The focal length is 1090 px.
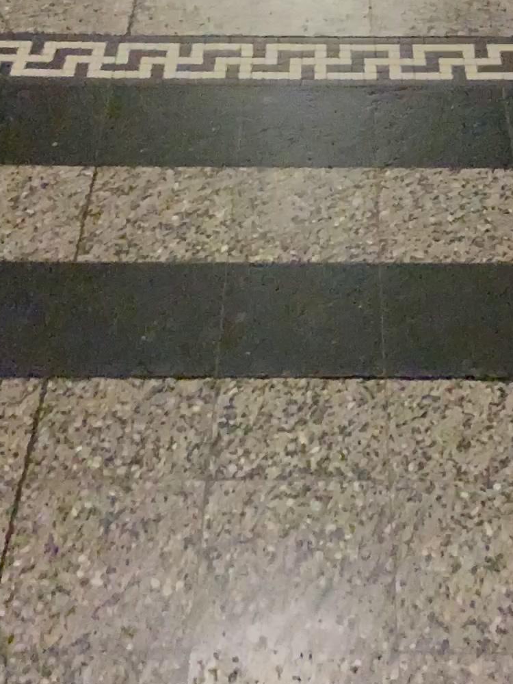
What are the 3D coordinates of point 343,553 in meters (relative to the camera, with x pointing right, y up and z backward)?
(0.09, -0.22, -1.13)

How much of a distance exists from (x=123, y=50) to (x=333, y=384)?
0.79m

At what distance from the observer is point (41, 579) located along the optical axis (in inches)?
44.2

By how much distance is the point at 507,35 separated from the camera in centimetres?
178

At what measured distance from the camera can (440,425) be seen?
1.23 meters

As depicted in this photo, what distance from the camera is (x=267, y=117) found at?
1.65 metres

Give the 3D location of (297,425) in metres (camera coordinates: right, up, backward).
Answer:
(0.05, -0.10, -1.24)

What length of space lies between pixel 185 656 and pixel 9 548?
0.23 m

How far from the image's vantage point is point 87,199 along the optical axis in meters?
1.53

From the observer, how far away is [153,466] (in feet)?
3.98

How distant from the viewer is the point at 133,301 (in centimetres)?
139

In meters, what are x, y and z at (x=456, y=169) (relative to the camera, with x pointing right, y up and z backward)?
(0.29, 0.25, -1.55)

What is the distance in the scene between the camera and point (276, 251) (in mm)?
1446

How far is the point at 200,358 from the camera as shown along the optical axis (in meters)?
1.31
